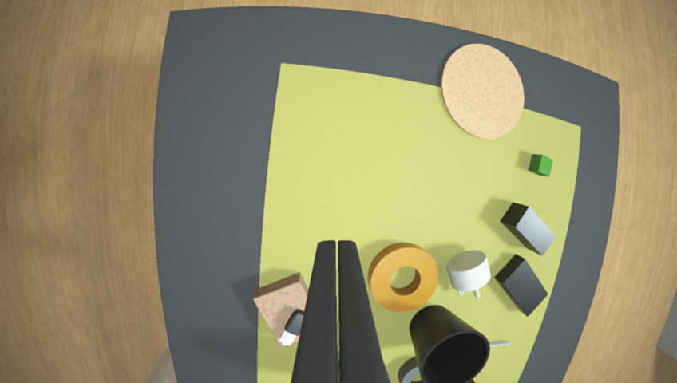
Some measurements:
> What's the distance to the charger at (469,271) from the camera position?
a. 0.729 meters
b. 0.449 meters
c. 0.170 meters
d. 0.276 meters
d
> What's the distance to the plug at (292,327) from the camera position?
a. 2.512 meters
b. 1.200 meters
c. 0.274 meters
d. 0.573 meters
c
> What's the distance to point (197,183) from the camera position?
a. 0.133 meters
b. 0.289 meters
b
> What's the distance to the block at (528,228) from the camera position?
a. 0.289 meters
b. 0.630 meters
a
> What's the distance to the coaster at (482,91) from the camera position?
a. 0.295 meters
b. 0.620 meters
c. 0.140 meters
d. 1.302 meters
a
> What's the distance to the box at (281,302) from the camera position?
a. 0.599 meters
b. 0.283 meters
b
